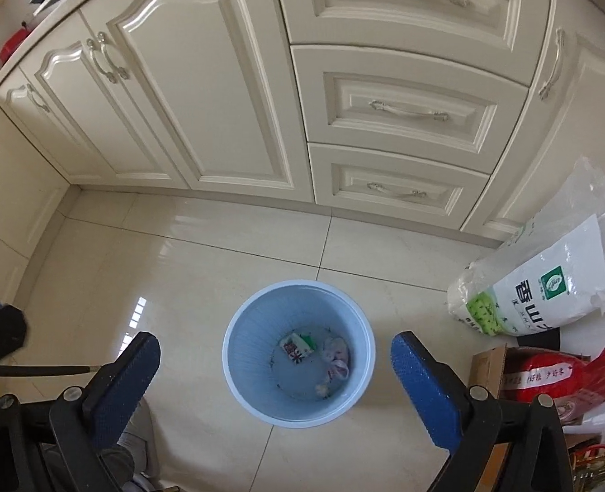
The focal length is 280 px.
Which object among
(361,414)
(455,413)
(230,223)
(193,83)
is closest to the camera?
(455,413)

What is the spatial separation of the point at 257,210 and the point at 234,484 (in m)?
0.80

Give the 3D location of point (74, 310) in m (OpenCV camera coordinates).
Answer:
(-0.837, 0.236, 0.758)

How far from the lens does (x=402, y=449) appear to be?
0.51 m

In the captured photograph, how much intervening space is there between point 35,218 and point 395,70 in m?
1.45

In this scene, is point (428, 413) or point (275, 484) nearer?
point (428, 413)

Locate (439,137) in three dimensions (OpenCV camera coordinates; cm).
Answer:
(26.6, -20.6, 46.1)

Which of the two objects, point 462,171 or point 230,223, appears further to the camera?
point 230,223

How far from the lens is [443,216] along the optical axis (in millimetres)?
656

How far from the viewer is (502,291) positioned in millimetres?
493

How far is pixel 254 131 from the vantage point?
22.77 inches

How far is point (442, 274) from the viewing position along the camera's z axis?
28.15 inches

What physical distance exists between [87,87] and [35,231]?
2.778 feet

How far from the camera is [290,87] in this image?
45.5 cm

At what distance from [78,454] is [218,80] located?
1.910 ft

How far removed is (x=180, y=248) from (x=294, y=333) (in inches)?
18.20

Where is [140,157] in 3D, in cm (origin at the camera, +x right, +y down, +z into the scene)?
(-49.8, -28.2, 73.4)

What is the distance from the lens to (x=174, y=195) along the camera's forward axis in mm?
936

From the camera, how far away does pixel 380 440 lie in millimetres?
533

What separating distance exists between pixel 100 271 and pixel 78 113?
57.0cm

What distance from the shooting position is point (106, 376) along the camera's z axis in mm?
69

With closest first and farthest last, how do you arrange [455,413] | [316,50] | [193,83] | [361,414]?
[455,413]
[316,50]
[193,83]
[361,414]

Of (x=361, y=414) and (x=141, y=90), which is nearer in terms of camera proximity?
(x=141, y=90)
